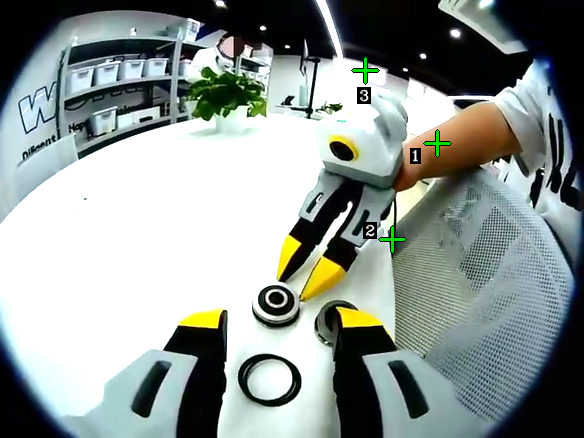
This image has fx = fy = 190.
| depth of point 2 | 29.4 cm |
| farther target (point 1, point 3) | point 3 |
